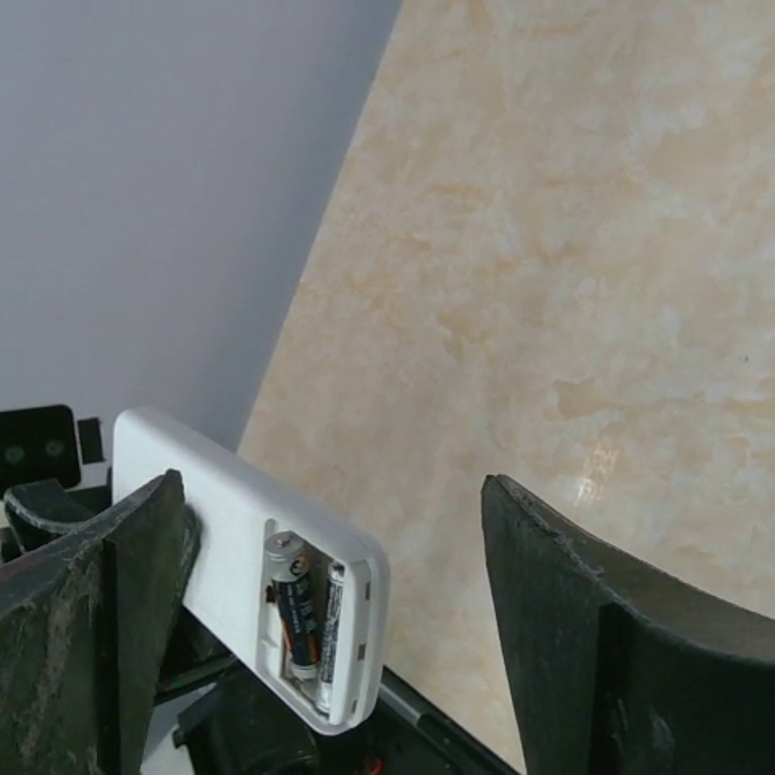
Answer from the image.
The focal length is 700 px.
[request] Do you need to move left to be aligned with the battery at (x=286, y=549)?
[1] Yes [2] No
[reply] 1
